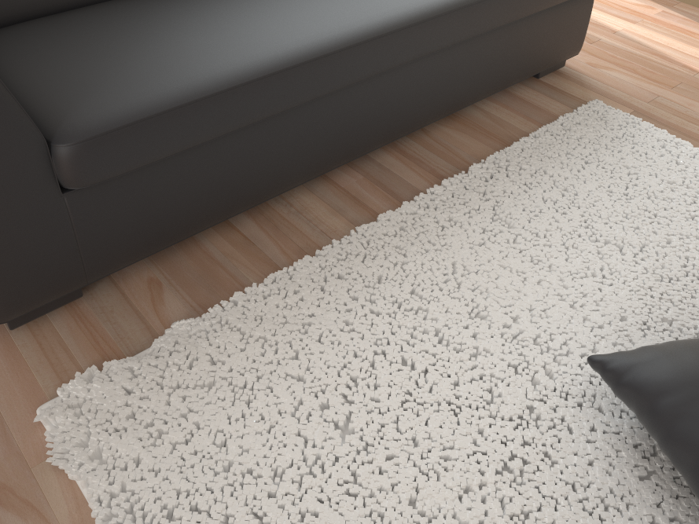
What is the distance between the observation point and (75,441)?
1.39 metres

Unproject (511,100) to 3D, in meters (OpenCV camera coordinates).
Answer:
(0.58, -0.58, 2.44)

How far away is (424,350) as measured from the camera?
61.6 inches

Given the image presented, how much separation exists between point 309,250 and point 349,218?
17cm

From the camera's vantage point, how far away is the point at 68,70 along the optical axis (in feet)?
5.08

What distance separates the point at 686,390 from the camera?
4.26ft

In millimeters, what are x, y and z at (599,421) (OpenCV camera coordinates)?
(507, 321, 1442)

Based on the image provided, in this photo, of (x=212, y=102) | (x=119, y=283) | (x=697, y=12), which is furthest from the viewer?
(x=697, y=12)

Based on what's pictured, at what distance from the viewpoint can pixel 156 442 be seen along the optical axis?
4.54ft

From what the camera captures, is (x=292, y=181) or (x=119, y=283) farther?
(x=292, y=181)

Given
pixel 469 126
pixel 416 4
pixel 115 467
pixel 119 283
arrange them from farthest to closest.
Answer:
pixel 469 126 → pixel 416 4 → pixel 119 283 → pixel 115 467

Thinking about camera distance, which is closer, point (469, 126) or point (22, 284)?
point (22, 284)

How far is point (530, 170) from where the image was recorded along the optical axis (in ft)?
6.79

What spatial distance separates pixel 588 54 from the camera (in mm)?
2730

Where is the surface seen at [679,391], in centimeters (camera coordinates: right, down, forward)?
(61, 24, 130)

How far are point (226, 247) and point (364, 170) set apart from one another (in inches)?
20.3

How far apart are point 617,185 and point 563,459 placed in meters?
0.97

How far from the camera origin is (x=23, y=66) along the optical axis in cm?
156

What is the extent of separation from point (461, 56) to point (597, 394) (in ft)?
3.67

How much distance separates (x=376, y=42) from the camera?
5.84ft

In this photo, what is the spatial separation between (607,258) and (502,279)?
298 millimetres

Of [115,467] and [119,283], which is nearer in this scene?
[115,467]

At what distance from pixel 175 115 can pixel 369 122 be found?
66cm
